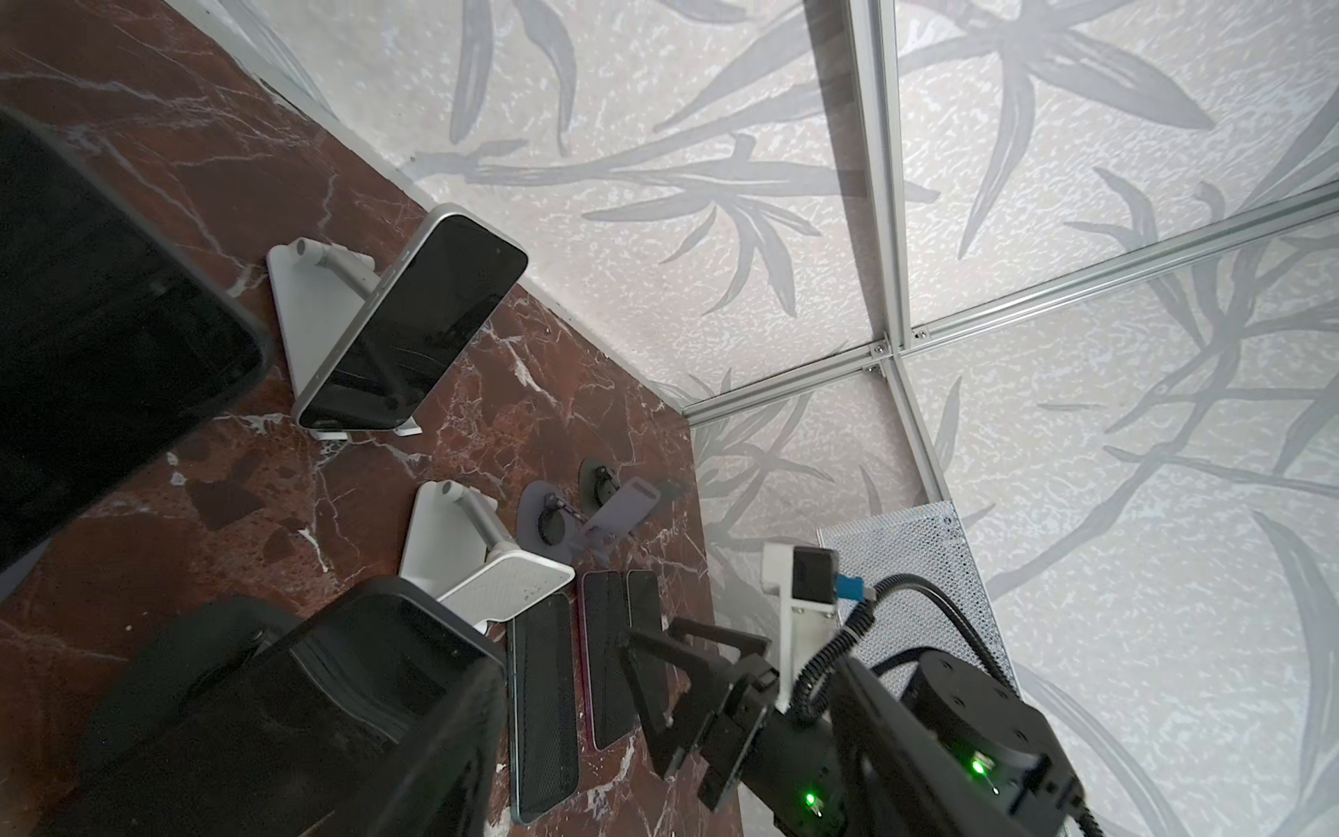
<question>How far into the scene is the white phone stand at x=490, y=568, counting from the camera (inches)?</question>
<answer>The white phone stand at x=490, y=568 sits about 10.6 inches away.</answer>
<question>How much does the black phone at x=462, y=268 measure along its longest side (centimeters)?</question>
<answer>I'd say 14.4 centimeters.</answer>
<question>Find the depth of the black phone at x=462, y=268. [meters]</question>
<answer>I'd say 0.257 meters.</answer>
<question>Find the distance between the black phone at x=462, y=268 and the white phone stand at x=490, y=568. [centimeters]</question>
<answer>Around 15.8 centimeters.</answer>
